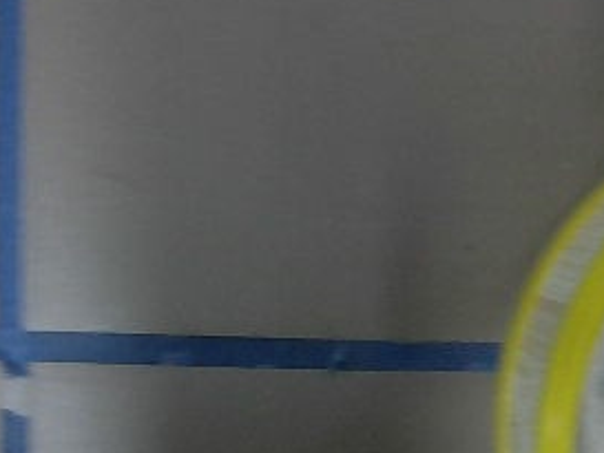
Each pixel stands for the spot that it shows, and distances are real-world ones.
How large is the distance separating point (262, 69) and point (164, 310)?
0.09 meters

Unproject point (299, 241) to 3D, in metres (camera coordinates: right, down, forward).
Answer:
(-0.001, 0.005, 0.342)

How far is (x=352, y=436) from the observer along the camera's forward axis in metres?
0.34

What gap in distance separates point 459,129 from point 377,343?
77mm

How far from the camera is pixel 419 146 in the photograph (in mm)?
340

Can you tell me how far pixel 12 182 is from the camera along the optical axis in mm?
340

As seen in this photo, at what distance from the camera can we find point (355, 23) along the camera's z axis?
1.111 ft

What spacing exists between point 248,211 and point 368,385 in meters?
0.07

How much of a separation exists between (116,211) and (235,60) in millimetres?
63

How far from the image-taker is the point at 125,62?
0.34 m

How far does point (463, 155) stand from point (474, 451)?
0.10m

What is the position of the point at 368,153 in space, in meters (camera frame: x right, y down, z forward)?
(0.022, -0.024, 0.340)

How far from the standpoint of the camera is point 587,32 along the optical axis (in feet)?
1.11

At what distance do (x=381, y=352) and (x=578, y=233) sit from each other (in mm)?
77

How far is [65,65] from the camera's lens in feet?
1.11

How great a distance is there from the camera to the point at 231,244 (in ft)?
1.12

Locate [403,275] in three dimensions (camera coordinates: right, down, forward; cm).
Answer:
(3.4, 1.6, 34.2)

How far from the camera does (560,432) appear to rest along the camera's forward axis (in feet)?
0.89
